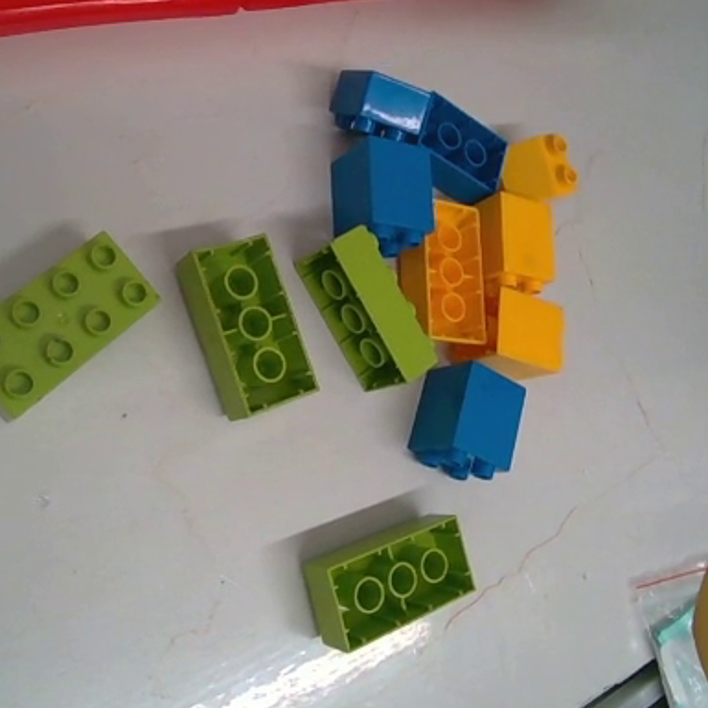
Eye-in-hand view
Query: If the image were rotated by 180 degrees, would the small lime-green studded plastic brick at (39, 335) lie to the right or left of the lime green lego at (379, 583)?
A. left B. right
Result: B
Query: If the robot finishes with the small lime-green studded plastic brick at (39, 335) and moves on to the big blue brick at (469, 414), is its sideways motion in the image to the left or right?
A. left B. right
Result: B
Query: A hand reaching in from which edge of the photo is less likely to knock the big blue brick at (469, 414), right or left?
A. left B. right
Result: A
